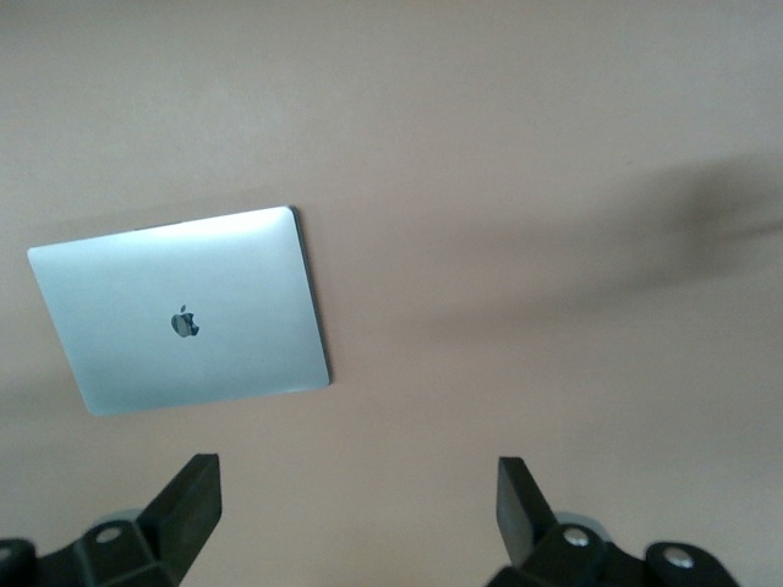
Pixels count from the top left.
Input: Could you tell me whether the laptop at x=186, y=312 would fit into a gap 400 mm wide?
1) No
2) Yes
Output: 2) Yes
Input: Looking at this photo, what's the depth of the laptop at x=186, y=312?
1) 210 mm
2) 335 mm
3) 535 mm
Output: 3) 535 mm
